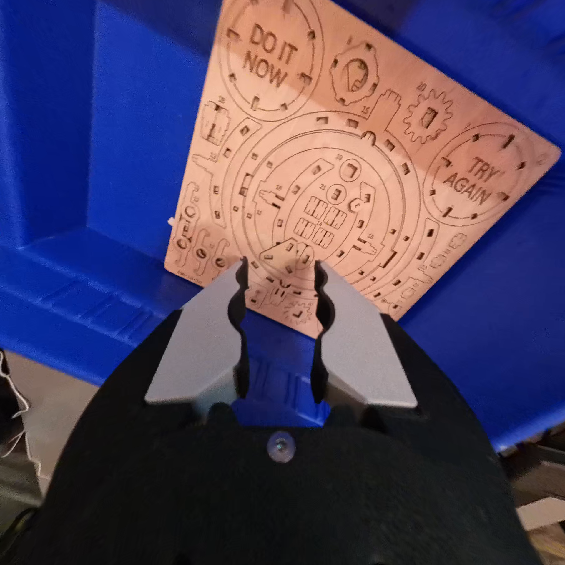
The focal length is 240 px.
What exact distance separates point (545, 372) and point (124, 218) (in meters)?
0.266

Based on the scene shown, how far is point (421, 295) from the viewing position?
0.173 m

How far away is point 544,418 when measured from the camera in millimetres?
96

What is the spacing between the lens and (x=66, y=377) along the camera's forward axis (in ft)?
1.011

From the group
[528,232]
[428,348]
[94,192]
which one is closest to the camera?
[528,232]

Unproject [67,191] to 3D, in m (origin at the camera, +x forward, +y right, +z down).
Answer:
(0.164, -0.149, -0.063)

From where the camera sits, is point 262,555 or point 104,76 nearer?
point 262,555

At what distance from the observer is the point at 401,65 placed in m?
0.115

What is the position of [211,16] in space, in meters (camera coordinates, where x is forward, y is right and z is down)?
(0.124, -0.037, -0.140)

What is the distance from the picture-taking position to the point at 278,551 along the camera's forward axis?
0.038 m

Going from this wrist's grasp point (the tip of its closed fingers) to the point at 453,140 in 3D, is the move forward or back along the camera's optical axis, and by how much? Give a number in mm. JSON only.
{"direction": "back", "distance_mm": 26}

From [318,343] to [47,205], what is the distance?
0.198 metres

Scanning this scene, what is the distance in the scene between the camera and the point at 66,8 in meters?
0.119

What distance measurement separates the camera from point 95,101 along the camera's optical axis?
0.492 ft

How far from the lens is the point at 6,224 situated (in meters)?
0.147

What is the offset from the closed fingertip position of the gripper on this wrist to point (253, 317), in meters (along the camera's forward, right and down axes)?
(0.048, -0.025, 0.044)

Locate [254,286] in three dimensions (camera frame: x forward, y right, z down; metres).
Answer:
(0.190, -0.023, 0.003)

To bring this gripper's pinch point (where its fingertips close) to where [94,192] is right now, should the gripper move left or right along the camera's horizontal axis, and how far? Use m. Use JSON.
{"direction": "left", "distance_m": 0.142}

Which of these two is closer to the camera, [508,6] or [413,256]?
[508,6]

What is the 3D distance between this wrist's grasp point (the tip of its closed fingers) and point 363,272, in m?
0.062

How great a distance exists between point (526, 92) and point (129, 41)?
203 millimetres

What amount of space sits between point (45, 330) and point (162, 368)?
111 millimetres

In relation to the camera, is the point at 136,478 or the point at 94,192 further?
the point at 94,192

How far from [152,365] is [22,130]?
0.156 meters

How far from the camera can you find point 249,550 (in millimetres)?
38

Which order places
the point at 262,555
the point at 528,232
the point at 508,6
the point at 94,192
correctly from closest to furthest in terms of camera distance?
the point at 262,555 → the point at 508,6 → the point at 528,232 → the point at 94,192

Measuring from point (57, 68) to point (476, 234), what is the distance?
256mm
